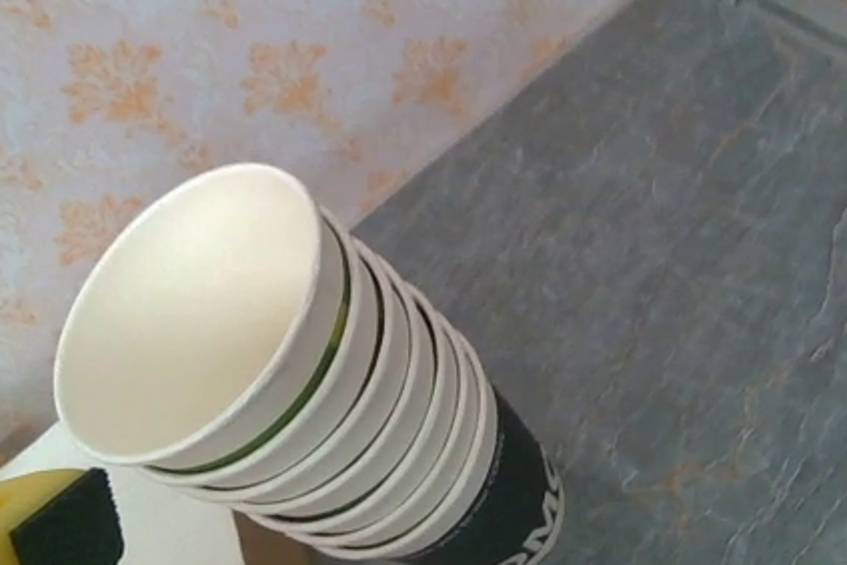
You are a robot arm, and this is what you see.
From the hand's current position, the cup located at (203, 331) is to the left.
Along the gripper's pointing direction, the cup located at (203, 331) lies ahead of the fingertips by 4.8 inches.
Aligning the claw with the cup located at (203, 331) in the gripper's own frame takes 3.2 inches to the left and 2.3 inches down.
